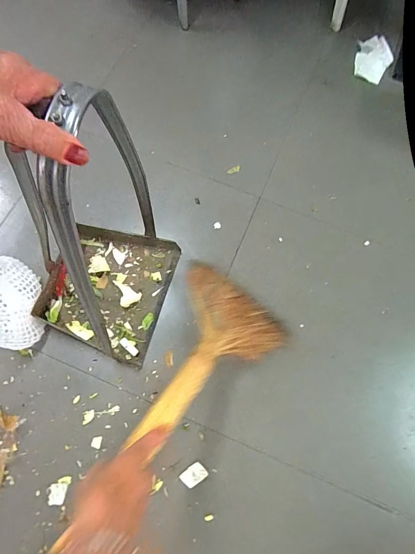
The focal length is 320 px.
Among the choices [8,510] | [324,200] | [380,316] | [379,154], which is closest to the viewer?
[8,510]

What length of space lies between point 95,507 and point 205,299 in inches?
17.31

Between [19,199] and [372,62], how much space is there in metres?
1.195

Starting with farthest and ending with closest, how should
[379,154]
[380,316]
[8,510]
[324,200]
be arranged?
1. [379,154]
2. [324,200]
3. [380,316]
4. [8,510]

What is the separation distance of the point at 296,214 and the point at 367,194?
238 mm

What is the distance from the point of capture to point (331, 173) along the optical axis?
956 millimetres

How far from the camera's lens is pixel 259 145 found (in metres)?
0.964

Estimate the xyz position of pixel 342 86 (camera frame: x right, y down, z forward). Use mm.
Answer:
(446, -628, 1065)

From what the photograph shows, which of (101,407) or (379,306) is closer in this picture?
(101,407)

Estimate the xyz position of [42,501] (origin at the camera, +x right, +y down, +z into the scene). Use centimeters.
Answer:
(-33.6, 45.8, 65.7)

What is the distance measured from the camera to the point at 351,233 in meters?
0.877

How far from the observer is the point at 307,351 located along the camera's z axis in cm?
78.0

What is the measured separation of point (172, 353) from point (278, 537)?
1.397 feet

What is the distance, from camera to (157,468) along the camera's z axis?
68.0 cm

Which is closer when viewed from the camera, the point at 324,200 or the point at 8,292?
the point at 8,292

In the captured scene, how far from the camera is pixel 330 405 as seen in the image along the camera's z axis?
2.412 ft

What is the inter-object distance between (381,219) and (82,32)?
1.092m

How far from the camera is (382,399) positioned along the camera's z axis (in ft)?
2.394

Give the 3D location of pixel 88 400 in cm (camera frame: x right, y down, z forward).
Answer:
(-26.4, 27.5, 71.7)

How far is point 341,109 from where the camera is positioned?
104.9cm

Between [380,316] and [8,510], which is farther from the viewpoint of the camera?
[380,316]

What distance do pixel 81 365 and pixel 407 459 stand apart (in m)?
0.741

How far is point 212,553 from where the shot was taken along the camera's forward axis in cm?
63.3
